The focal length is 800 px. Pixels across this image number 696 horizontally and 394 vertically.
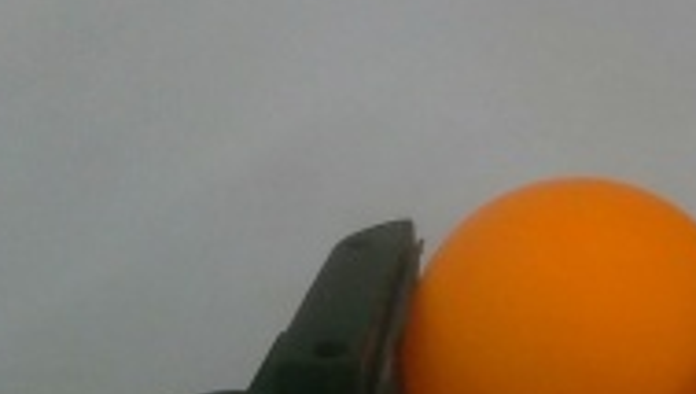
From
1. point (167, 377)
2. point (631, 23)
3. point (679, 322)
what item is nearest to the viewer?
point (679, 322)

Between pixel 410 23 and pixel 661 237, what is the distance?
169 millimetres

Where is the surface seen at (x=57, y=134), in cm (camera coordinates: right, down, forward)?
(-6.5, -1.4, 19.9)

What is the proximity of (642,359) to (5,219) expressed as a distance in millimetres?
155

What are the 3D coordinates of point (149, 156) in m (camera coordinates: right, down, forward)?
(-0.045, -0.009, 0.198)

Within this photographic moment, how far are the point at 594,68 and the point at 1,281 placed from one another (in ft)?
0.533

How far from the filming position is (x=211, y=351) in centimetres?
17.4

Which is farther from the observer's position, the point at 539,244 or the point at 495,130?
the point at 495,130

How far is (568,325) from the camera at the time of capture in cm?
6.7

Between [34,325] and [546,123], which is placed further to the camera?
[546,123]

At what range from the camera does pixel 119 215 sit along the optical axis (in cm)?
18.9

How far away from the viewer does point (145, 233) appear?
187 mm

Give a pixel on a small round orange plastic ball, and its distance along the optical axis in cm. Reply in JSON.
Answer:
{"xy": [580, 355], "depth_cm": 6.6}

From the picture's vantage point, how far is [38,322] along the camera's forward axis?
17.4 cm

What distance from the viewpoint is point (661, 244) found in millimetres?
71

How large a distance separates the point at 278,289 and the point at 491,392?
0.118 m

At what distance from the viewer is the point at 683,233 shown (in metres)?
0.074

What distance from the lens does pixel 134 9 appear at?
0.728ft
